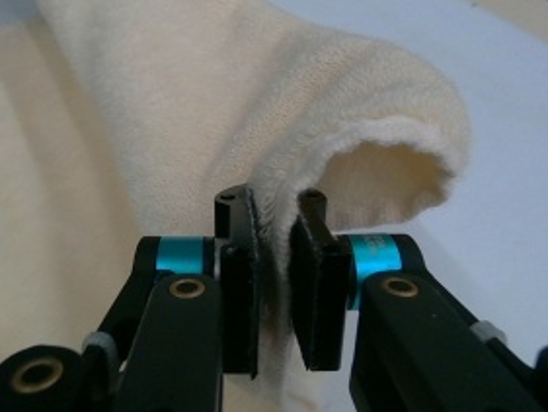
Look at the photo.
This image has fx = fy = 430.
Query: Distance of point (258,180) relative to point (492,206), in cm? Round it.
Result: 15 cm.
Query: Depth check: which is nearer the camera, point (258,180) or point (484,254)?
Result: Point (258,180).
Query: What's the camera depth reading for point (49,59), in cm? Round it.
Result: 29 cm.
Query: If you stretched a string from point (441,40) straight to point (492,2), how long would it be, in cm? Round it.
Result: 7 cm.
